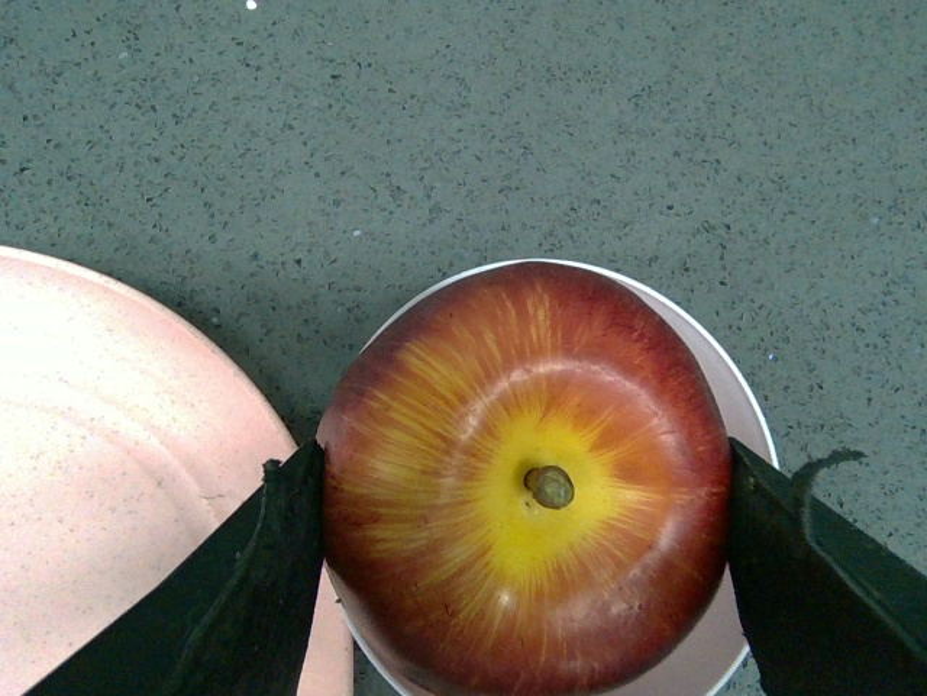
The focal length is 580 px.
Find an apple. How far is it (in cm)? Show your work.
Pixel: (526, 445)
Endpoints: (324, 483), (728, 474)
Span in the image = sqrt((728 - 324)^2 + (483 - 474)^2) = 404 px
Actual span: about 6.3 cm
Distance = focal length * actual span / span in the image = 580 * 6.3 / 404 = 9.0 cm
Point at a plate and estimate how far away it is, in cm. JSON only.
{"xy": [139, 435], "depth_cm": 16.2}
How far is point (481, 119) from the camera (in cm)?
22.4
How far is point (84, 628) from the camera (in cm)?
15.1
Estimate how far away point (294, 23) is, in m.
0.223
